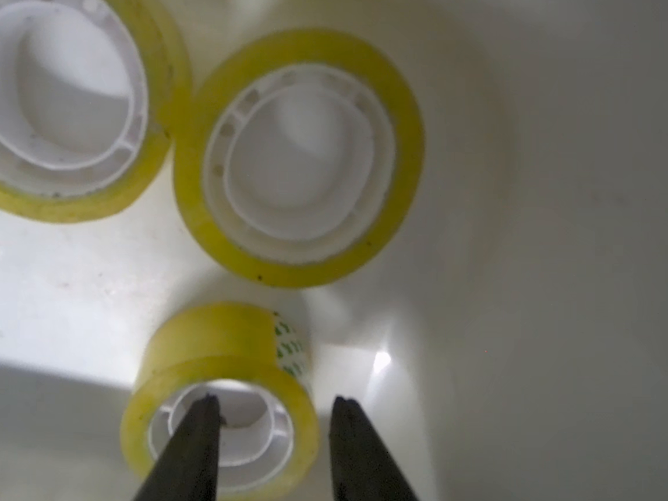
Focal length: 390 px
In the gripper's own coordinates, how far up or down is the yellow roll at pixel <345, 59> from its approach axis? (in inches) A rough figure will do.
up 3 in
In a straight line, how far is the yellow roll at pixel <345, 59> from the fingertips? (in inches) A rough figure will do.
approx. 3 in
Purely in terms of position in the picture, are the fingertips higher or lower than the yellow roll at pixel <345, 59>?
lower
